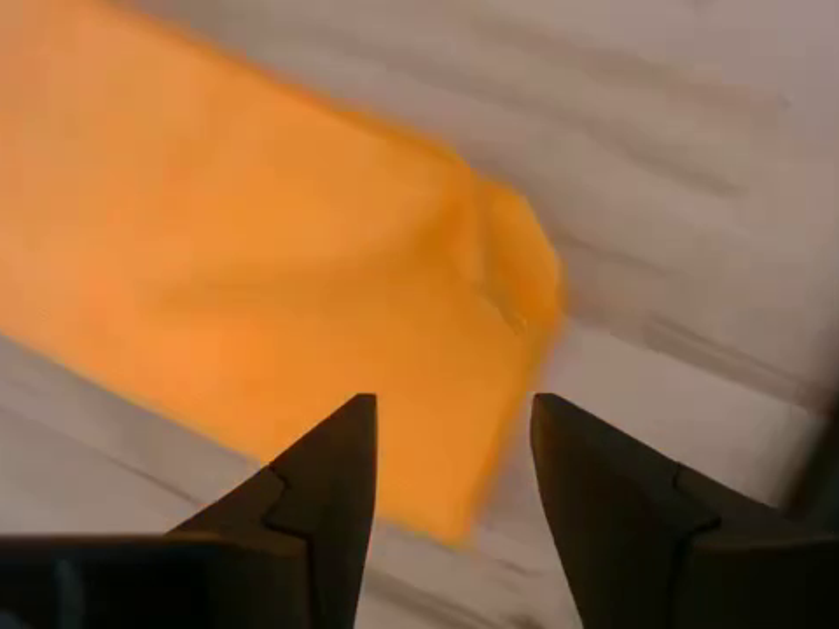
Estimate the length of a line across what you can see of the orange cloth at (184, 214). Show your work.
True span ≈ 15.5 cm
Endpoints: (107, 387), (251, 67)
Apparent span = sqrt((251 - 107)^2 + (387 - 67)^2) = 351 px
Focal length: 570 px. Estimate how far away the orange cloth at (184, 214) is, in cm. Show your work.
Depth = focal length * true span / apparent span = 570 * 15.5 / 351 = 25.2 cm
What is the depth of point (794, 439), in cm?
19.7
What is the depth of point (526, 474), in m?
0.22
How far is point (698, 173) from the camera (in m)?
0.19
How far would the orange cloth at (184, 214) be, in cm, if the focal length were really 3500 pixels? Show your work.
Depth = focal length * true span / apparent span = 3500 * 15.5 / 351 = 154.6 cm
